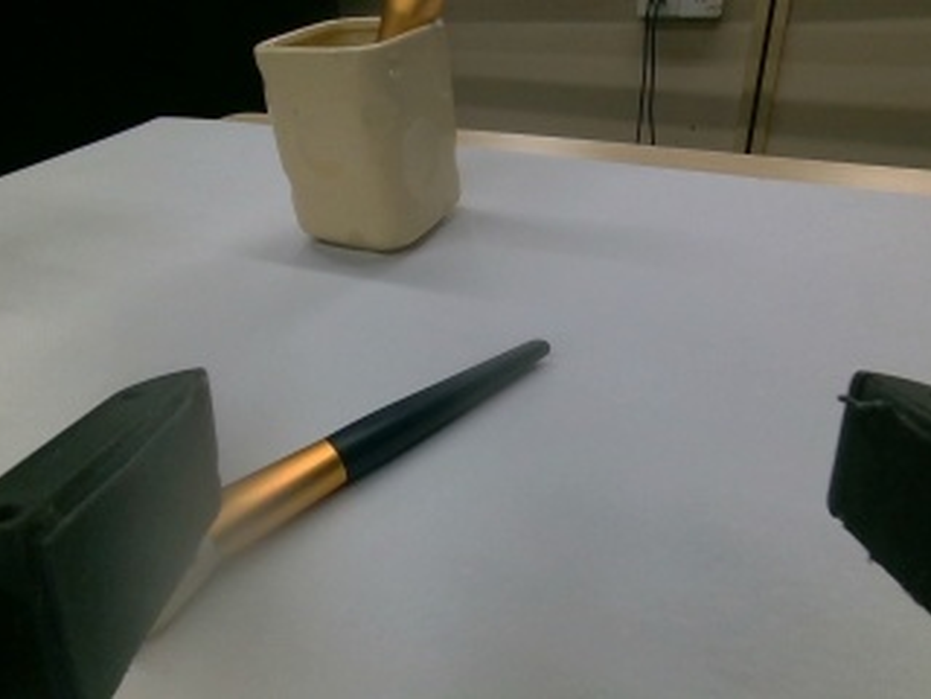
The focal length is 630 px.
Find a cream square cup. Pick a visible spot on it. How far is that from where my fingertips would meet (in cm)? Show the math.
Where the fingertips would meet: at (514, 384), depth ~ 11.2 cm
Cream square cup: at (365, 132), depth ~ 31.1 cm
Forward = object depth - fingertip depth = 31.1 - 11.2 = 19.9 cm
Right of the fingertips ~ -5.8 cm
Down from the fingertips ~ -11.2 cm
Distance = sqrt(forward**2 + right**2 + down**2) = sqrt(19.9**2 + (-5.8)**2 + (-11.2)**2) = 23.6 cm
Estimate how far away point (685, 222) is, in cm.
35.5
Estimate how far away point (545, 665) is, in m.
0.16
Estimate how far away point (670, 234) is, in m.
0.34
